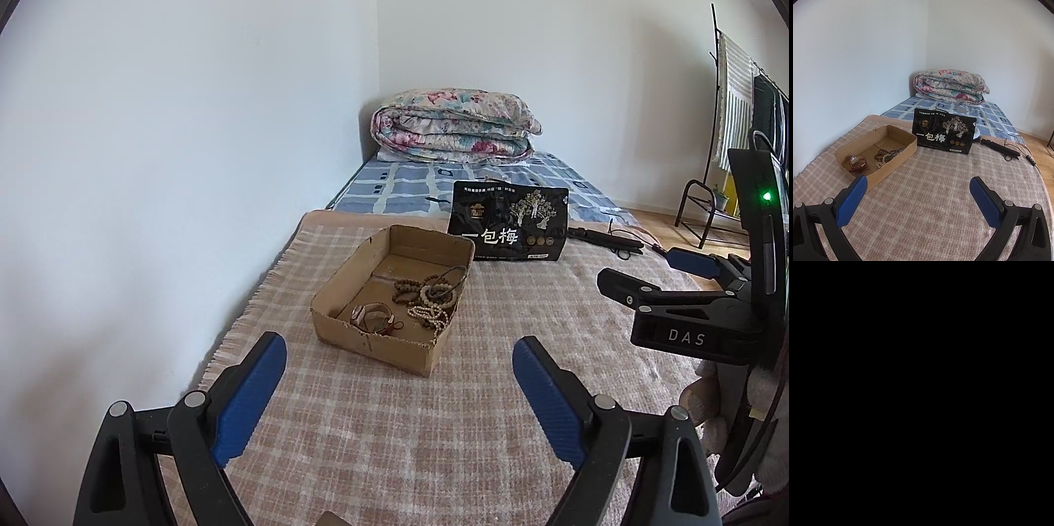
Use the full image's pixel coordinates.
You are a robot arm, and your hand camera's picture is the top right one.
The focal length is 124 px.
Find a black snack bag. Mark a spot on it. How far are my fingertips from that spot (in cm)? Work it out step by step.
Where the fingertips would meet: at (918, 173), depth: about 12.9 cm
Black snack bag: at (944, 133), depth: about 46.1 cm
Ahead = object depth - fingertip depth = 46.1 - 12.9 = 33.2 cm
Right of the fingertips: about 10.1 cm
Down from the fingertips: about -5.8 cm
Straight-line distance = sqrt(ahead^2 + right^2 + down^2) = sqrt(33.2^2 + 10.1^2 + (-5.8)^2) = 35.2 cm
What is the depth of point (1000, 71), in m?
1.140
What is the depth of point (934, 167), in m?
0.404
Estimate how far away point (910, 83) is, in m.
1.194
